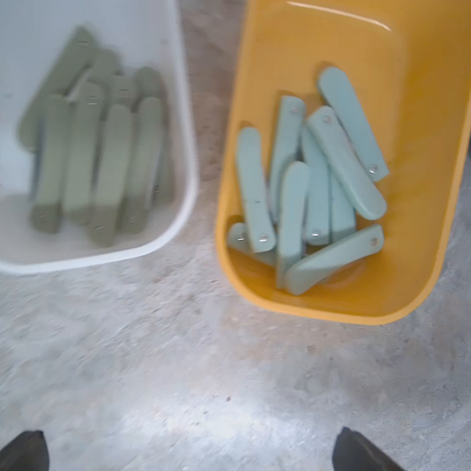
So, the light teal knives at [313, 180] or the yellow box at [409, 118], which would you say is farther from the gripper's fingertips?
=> the yellow box
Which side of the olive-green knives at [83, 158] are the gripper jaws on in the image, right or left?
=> right
